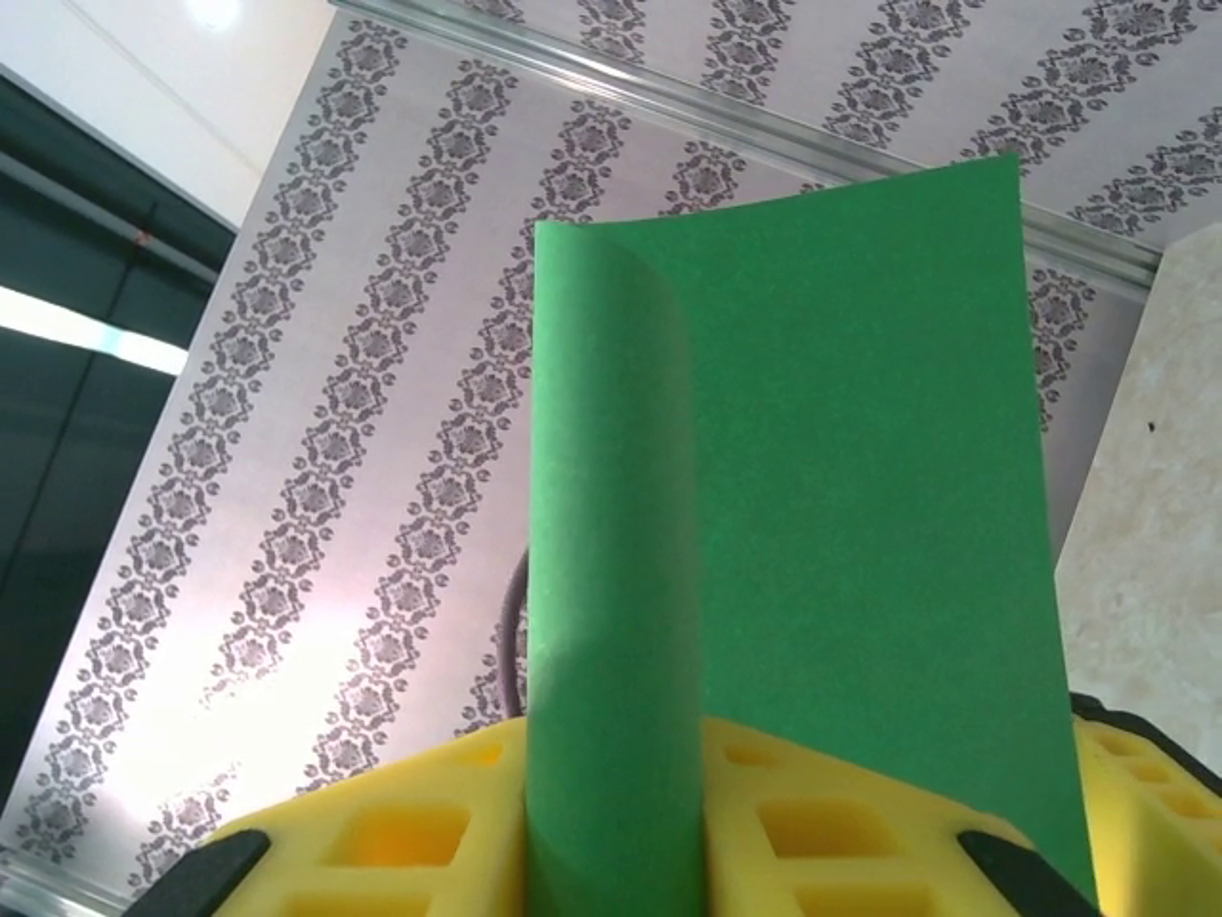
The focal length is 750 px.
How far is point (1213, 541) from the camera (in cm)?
55.0
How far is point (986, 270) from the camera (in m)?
0.149
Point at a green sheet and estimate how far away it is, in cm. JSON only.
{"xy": [875, 562], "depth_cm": 14.6}
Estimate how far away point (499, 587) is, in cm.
78.0
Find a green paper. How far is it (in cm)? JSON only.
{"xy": [613, 725], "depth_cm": 6.5}
